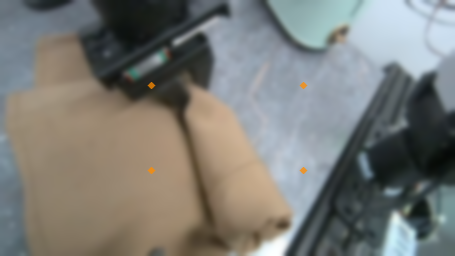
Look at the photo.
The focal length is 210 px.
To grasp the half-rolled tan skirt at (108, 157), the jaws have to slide left.
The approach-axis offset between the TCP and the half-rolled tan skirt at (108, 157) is 0.089 meters.
